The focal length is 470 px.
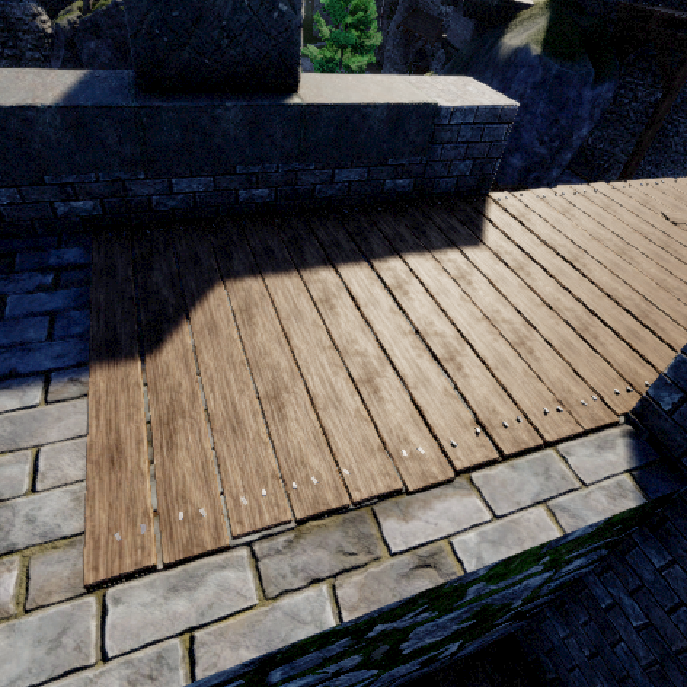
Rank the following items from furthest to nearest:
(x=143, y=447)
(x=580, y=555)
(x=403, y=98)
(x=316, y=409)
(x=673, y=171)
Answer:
(x=673, y=171) → (x=403, y=98) → (x=580, y=555) → (x=316, y=409) → (x=143, y=447)

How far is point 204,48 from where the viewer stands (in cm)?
357

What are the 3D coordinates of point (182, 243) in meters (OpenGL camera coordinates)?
(-1.38, 0.87, -3.95)

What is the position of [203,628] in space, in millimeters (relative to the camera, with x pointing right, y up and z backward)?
(-599, -1203, -2055)

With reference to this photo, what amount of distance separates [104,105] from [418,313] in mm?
2857

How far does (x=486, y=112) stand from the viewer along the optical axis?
4585 millimetres

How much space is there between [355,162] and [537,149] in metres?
12.9

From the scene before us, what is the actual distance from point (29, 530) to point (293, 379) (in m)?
1.54

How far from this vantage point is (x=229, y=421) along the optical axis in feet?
8.97

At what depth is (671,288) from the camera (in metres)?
4.29

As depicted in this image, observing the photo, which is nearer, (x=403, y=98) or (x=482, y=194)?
(x=403, y=98)

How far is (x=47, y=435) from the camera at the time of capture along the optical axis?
2.58 metres

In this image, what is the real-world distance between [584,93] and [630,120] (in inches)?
138

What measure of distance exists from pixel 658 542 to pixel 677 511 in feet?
0.99

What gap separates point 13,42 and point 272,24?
71.1 ft

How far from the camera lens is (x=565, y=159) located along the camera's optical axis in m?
14.8

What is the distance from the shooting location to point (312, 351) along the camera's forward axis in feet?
10.5

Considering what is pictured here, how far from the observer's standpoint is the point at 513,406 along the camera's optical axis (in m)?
3.06

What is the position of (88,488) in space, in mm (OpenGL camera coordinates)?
(-1278, -716, -2365)

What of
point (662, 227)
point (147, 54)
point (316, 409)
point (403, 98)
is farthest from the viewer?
point (662, 227)

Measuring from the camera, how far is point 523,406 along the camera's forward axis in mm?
3072

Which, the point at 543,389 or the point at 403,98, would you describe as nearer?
the point at 543,389

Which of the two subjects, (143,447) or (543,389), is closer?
(143,447)
